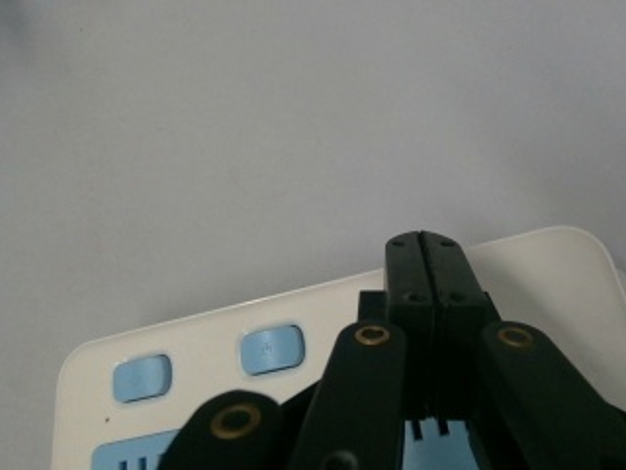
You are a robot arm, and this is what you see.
### the small blue switch at pixel (270, 347), width
(Unit: centimetres)
Something like 1.1 cm.

### Camera distance of the small blue switch at pixel (270, 347) in centimetres?
11.8 cm.

